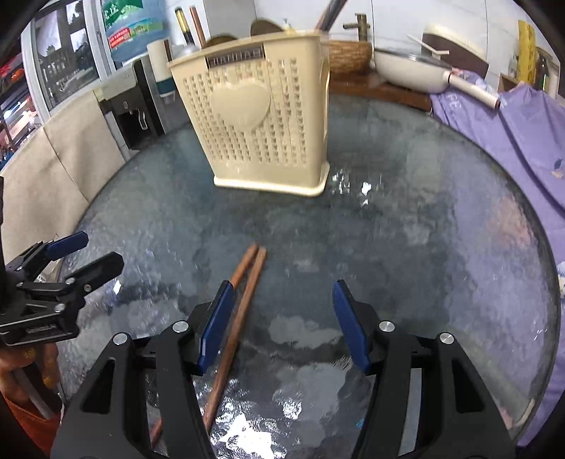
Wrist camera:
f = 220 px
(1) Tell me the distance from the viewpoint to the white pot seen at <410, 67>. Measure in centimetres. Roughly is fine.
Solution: around 42 centimetres
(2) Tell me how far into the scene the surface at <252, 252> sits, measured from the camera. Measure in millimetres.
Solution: around 176 millimetres
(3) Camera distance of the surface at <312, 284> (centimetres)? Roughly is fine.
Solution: around 16 centimetres
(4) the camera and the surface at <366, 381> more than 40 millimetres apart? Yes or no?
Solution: yes
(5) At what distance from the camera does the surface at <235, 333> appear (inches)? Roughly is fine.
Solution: around 5 inches
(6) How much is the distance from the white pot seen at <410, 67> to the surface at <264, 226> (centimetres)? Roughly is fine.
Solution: around 65 centimetres
